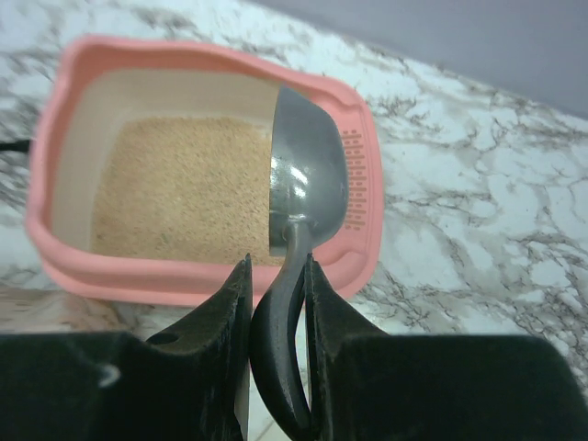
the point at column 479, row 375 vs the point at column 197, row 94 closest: the point at column 479, row 375
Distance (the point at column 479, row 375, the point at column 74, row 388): 3.7 cm
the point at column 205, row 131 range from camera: 49.5 cm
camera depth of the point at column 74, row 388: 3.4 cm
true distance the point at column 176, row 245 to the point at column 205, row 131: 16.2 cm
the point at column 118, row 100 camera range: 45.6 cm
